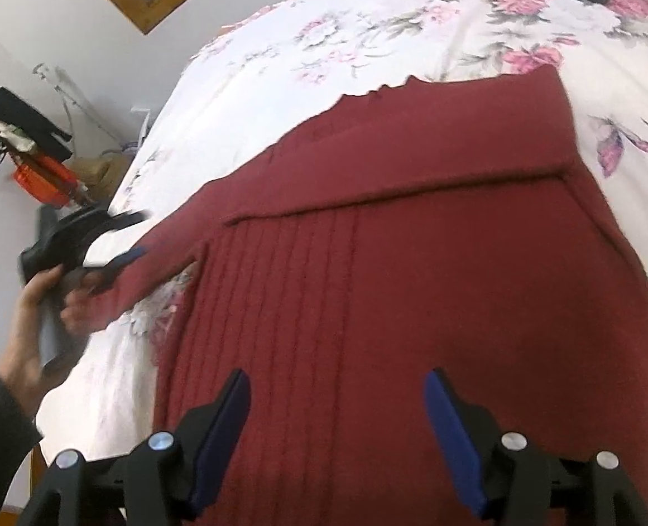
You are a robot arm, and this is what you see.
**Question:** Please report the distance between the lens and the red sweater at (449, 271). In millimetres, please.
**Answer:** Around 248 millimetres

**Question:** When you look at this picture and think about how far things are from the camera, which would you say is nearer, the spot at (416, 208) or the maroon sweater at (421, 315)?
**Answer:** The maroon sweater at (421, 315)

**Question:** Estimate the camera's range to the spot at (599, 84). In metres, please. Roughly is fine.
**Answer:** Around 0.24 metres

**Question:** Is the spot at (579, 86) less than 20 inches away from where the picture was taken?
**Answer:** Yes

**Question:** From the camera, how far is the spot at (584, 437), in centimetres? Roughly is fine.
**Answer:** Around 14 centimetres

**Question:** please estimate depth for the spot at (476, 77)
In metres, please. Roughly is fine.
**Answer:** Around 0.36 metres

